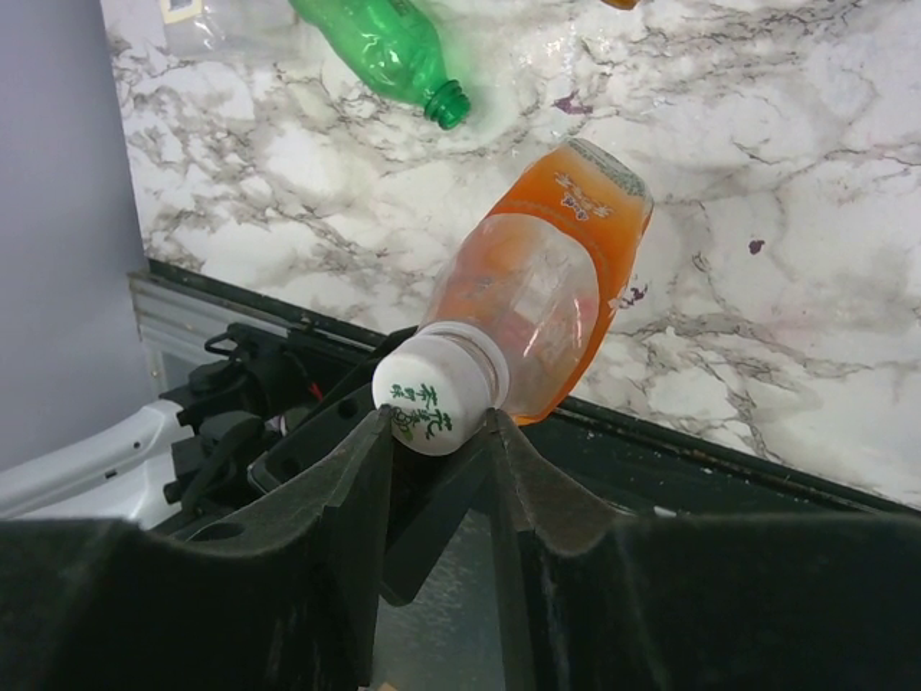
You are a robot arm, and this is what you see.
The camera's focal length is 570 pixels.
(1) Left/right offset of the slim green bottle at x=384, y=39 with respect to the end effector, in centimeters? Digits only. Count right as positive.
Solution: -4.5
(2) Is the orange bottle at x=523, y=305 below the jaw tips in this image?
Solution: No.
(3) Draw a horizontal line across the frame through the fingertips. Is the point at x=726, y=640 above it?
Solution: No.
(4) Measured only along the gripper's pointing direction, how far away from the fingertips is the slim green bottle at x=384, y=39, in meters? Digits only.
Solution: 0.307
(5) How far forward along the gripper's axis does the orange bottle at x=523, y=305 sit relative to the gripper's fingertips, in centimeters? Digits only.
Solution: 4.2
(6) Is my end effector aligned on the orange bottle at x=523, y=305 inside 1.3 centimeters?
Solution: No.
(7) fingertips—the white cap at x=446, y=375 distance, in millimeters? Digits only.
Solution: 15
